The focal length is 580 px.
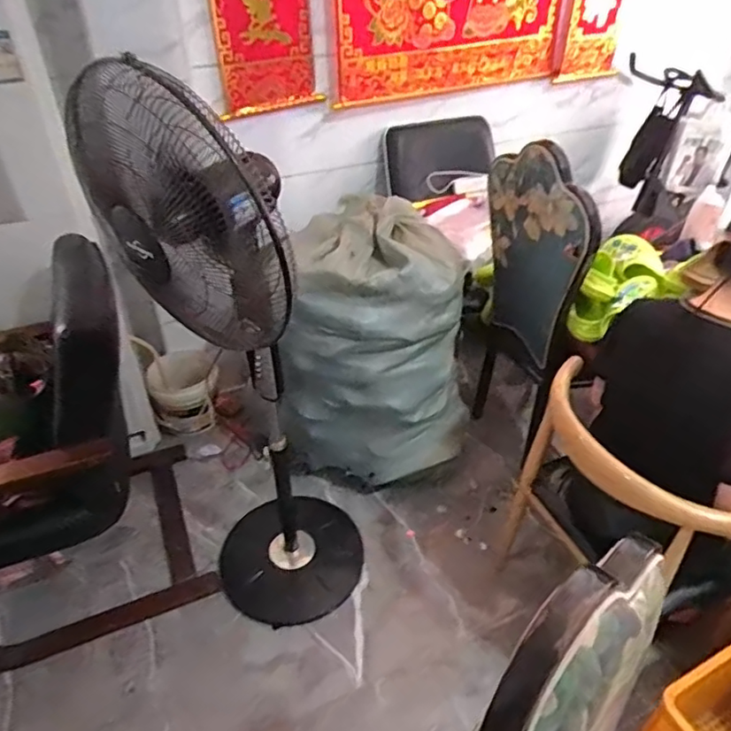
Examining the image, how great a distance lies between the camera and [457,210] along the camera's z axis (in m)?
2.475

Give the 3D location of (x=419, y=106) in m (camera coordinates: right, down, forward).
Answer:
(0.220, -1.065, 2.376)

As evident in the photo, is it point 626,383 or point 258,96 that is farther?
point 258,96

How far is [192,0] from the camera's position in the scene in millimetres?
1664

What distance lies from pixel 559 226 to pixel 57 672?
1.808m

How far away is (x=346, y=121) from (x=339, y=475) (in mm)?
1367

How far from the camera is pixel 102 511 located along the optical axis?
145.7 cm

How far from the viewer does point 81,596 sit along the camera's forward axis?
6.055ft

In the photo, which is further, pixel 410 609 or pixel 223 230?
pixel 410 609

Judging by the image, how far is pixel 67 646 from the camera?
164.0cm

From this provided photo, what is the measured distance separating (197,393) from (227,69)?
1.149 m

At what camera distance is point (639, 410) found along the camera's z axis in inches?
49.01

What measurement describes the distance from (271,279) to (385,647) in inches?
44.02

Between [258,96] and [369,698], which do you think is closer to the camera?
[369,698]

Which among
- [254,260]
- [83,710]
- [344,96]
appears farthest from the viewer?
[344,96]

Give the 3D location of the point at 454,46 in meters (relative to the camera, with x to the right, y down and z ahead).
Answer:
(0.354, -1.269, 2.298)

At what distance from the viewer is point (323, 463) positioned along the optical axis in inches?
78.29

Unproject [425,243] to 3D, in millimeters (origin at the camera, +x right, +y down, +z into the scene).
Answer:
(177, -361, 1712)

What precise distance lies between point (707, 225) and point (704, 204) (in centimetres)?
7.2

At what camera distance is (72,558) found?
1.884 metres

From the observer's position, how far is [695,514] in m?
1.089

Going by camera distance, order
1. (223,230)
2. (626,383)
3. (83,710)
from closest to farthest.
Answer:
(223,230) < (626,383) < (83,710)

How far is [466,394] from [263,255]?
1565 mm
